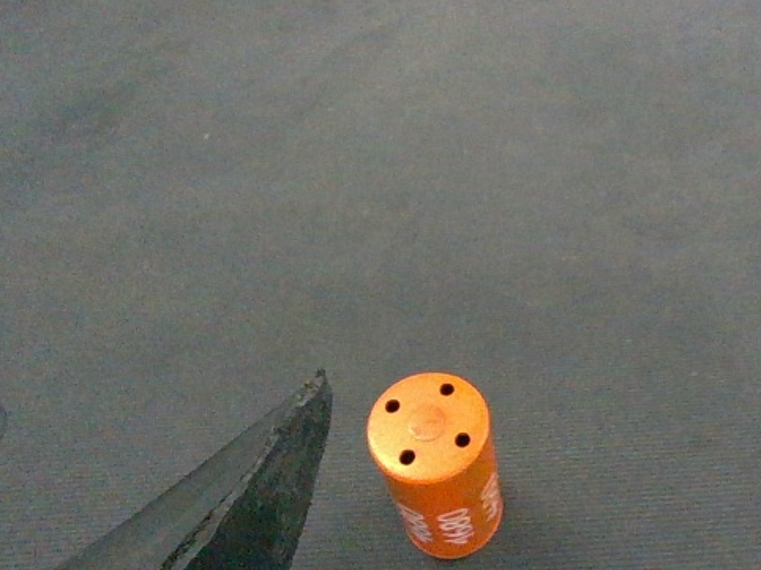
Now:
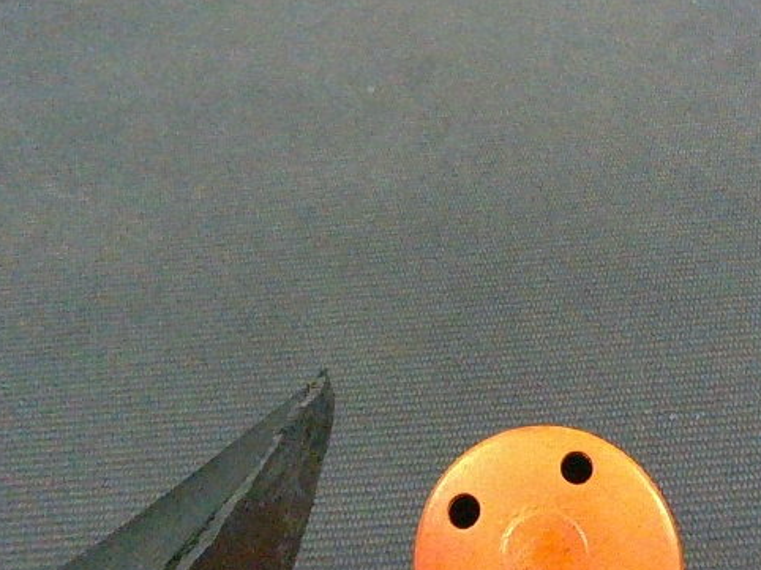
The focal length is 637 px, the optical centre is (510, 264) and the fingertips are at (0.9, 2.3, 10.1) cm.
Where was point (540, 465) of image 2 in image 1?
[430, 388]
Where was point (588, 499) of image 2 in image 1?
[451, 401]
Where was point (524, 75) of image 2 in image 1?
[469, 205]
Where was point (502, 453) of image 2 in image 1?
[412, 384]
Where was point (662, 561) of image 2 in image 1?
[479, 426]
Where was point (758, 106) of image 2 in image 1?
[617, 230]
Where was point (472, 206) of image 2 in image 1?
[425, 288]
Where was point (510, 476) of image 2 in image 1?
[415, 392]
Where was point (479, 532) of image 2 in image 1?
[398, 415]
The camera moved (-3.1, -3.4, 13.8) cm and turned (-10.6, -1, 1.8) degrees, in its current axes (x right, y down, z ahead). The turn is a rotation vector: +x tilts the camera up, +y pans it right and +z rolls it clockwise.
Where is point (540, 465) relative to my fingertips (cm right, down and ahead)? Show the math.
Match in image 1: (430, 388)
Lens distortion: small
Without the rotation = (430, 388) rotated by (10.6, 1, -1.8) degrees = (445, 271)
Parallax in y = 271 − 465 = -194 px
Pixels from centre = 271 − 264 = 7 px
Depth = (focal length × move down − pixels from centre × move ahead) / parallax = (637 × (-3.4) − 7 × 13.8) / (-194) = (-2165.8 − 96.6) / (-194) = -2262.4 / (-194) = 11.7 cm
Right of the camera = (x − centre x) × depth / focal length = (540 − 510) × 11.7 / 637 = 0.6 cm
Down from the camera = (y − centre y) × depth / focal length = (465 − 264) × 11.7 / 637 = 3.7 cm
Offset = (right, down, depth) − fingertips = (0.6, 3.7, 11.7) − (0.9, 2.3, 10.1) = (-0.3, 1.4, 1.6) cm
Between the fingers? no
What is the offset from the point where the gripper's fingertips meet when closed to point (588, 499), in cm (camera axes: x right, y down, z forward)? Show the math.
Match in image 1: (451, 401)
Lens distortion: small
Without the rotation = (451, 401) rotated by (10.6, 1, -1.8) degrees = (466, 283)
Parallax in y = 283 − 499 = -216 px
Pixels from centre = 283 − 264 = 19 px
Depth = (focal length × move down − pixels from centre × move ahead) / parallax = (637 × (-3.4) − 19 × 13.8) / (-216) = (-2165.8 − 262.2) / (-216) = -2428 / (-216) = 11.2 cm
Right of the camera = (x − centre x) × depth / focal length = (588 − 510) × 11.2 / 637 = 1.4 cm
Down from the camera = (y − centre y) × depth / focal length = (499 − 264) × 11.2 / 637 = 4.1 cm
Offset = (right, down, depth) − fingertips = (1.4, 4.1, 11.2) − (0.9, 2.3, 10.1) = (0.5, 1.8, 1.1) cm
Between the fingers? no
